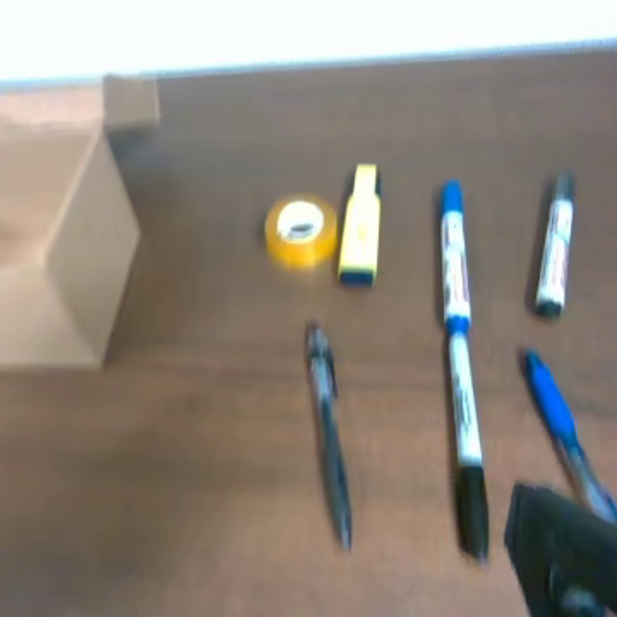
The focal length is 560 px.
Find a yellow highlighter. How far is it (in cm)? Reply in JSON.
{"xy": [364, 203], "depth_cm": 42.1}
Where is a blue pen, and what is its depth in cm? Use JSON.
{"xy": [544, 386], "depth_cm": 31.5}
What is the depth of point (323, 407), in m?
0.332
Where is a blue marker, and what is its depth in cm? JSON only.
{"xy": [456, 280], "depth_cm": 36.4}
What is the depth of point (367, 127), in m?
0.508
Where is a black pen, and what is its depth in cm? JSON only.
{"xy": [319, 352], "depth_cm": 35.3}
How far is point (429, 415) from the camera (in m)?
0.323
